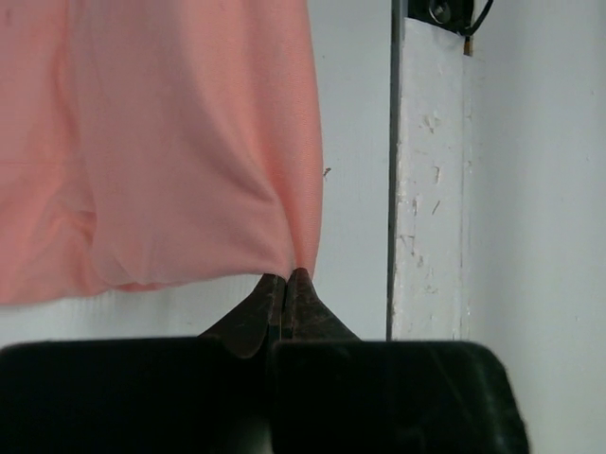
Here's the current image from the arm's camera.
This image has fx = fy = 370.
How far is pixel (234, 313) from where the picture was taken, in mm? 96
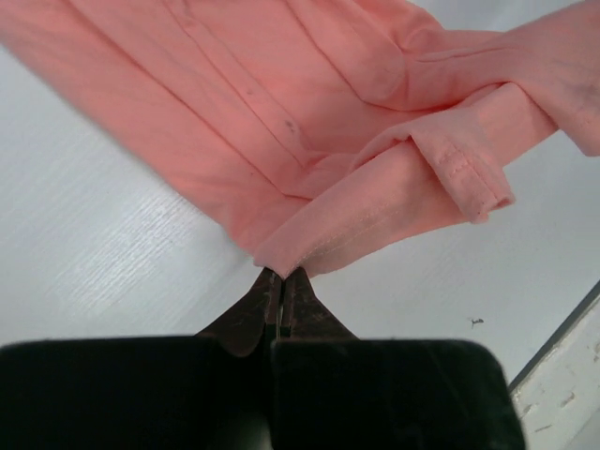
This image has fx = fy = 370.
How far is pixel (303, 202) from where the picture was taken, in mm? 259
